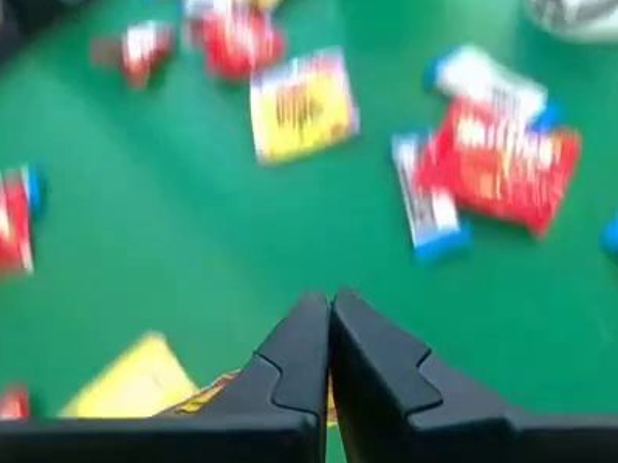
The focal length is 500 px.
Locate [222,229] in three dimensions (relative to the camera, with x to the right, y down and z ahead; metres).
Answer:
(-0.061, -0.001, 0.351)

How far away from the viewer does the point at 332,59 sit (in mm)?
405

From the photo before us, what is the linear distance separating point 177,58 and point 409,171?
0.859 feet

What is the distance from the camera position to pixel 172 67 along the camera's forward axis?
1.491ft

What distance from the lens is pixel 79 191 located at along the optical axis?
0.407 metres

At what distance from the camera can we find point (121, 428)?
0.111ft

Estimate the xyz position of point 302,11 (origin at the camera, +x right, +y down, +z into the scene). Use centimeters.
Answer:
(-0.6, -19.7, 44.6)

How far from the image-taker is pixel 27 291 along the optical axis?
369 millimetres

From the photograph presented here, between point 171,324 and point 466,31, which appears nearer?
point 171,324

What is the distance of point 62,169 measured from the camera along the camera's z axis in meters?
0.425

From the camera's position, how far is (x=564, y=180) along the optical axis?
303 mm

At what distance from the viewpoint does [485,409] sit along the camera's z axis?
0.060 metres

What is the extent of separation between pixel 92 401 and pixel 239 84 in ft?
0.878

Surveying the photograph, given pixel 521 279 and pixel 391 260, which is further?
pixel 391 260

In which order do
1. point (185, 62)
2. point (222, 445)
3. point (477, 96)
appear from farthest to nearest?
1. point (185, 62)
2. point (477, 96)
3. point (222, 445)

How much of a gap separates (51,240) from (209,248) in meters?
0.141

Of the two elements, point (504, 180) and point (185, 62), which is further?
point (185, 62)

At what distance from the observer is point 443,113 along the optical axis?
351mm

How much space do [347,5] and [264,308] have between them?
0.915 ft

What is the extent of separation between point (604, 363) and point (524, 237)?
0.077m

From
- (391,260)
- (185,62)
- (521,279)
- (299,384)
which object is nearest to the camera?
(299,384)

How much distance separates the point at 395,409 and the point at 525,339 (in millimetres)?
232

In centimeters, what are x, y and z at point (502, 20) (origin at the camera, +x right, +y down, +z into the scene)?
(14.5, -15.8, 37.9)
